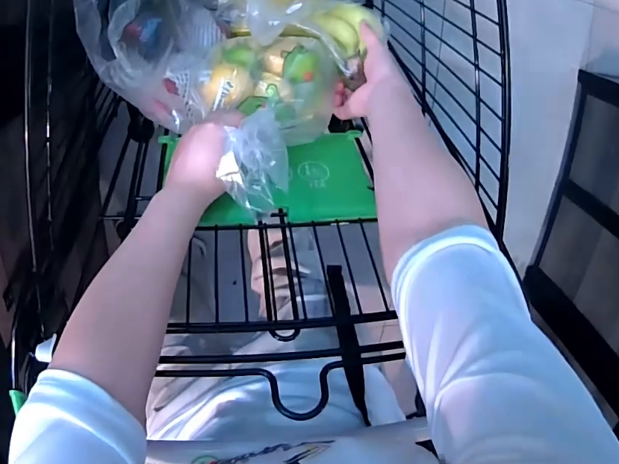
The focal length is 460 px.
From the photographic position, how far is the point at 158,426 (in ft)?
1.961

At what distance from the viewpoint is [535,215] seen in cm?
159.3

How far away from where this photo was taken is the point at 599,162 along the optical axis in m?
1.324

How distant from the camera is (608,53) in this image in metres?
1.398

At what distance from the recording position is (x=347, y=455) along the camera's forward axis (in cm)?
31.4

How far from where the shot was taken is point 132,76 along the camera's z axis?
45.5cm

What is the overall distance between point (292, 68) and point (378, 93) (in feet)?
0.402

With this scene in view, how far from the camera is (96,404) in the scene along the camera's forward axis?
0.267 m

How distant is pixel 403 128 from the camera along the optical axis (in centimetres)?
46.1

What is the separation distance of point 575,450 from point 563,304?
1545 millimetres

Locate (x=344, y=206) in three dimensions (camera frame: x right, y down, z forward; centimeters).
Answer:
(4.2, -3.0, 54.6)

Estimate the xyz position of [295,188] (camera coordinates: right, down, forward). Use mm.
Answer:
(-17, -52, 553)

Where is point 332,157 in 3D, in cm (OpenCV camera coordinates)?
(3.0, -9.8, 60.4)

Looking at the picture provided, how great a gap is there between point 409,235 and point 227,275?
0.570 metres

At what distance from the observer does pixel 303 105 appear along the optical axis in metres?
0.568
